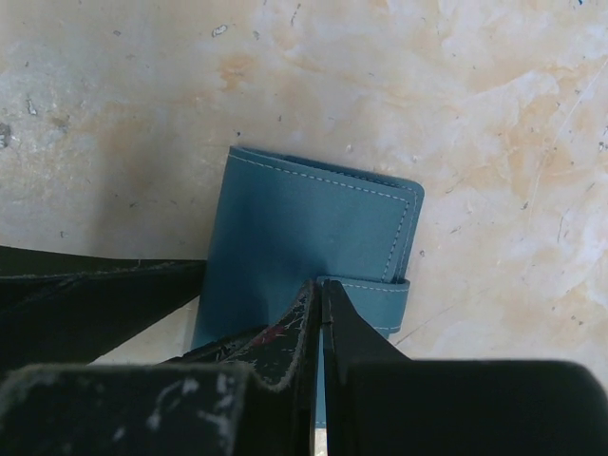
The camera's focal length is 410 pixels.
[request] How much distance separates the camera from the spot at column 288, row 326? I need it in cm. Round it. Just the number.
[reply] 10
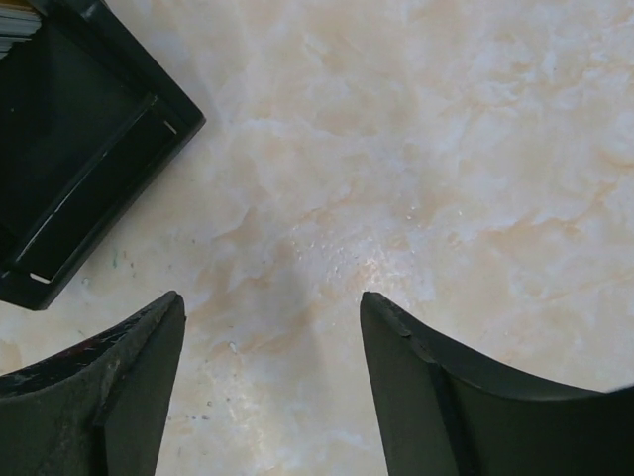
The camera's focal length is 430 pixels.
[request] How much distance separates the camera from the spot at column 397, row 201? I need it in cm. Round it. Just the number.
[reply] 23
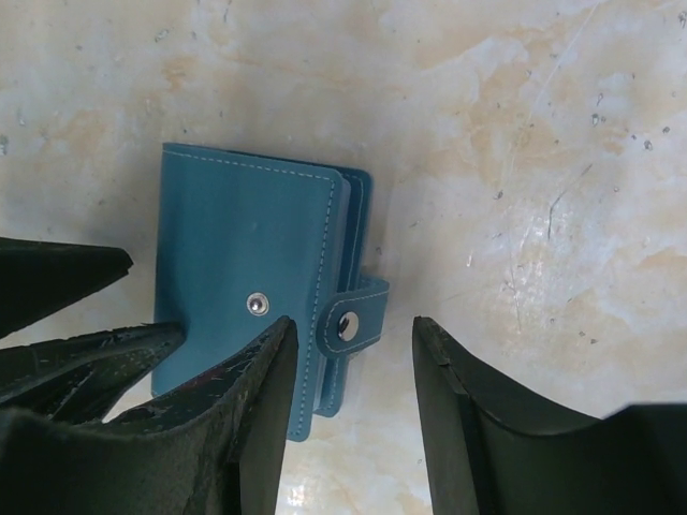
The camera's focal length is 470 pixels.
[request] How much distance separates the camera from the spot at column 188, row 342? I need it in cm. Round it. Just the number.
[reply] 18
